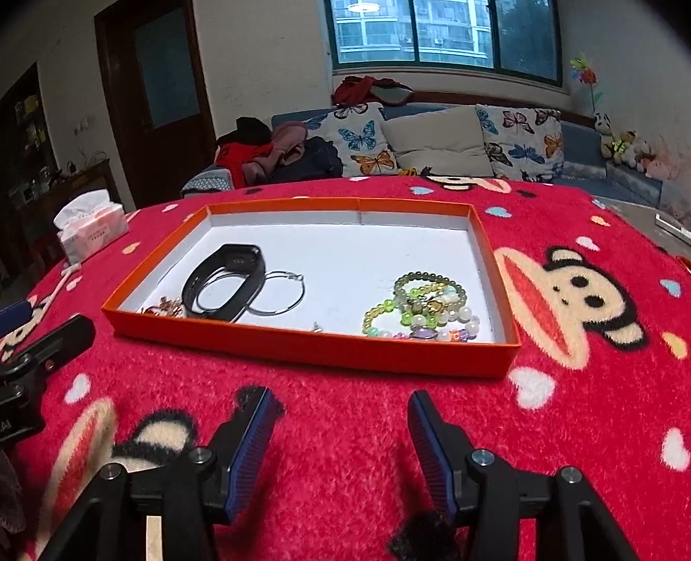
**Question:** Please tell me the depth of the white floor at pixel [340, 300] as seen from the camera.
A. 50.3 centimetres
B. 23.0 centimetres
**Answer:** B

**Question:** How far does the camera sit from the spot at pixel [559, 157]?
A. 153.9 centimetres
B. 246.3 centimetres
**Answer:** A

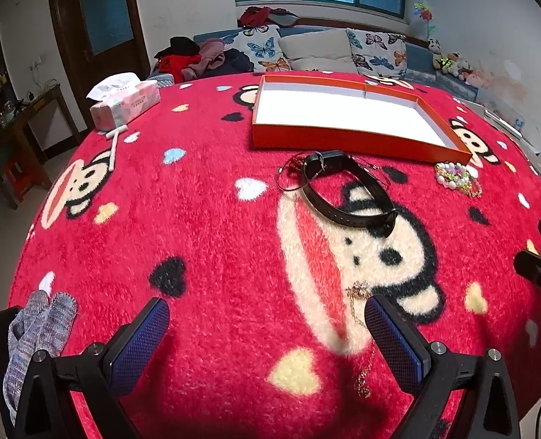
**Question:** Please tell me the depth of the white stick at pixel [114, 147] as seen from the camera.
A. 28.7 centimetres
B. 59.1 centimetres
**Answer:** A

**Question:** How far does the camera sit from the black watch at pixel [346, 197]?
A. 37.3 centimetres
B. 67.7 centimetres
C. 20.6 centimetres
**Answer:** C

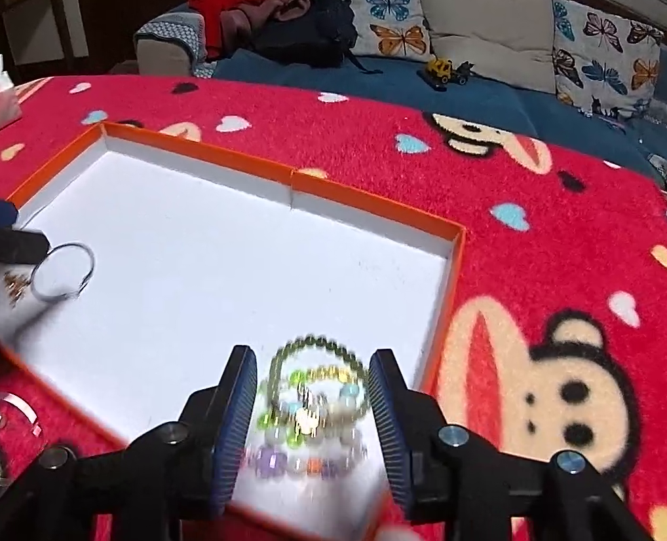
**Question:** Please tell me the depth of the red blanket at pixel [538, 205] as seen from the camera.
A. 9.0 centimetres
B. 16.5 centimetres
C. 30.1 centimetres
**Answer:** C

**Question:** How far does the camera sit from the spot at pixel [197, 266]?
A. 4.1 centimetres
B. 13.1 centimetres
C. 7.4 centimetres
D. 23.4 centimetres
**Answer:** D

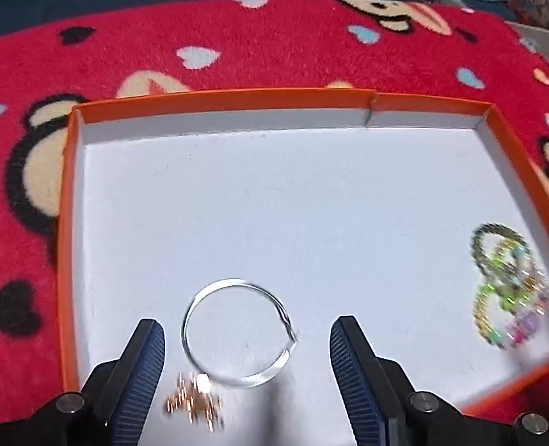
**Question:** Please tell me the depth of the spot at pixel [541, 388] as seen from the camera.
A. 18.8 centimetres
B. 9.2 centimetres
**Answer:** A

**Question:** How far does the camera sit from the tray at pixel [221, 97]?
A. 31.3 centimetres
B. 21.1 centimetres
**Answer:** B

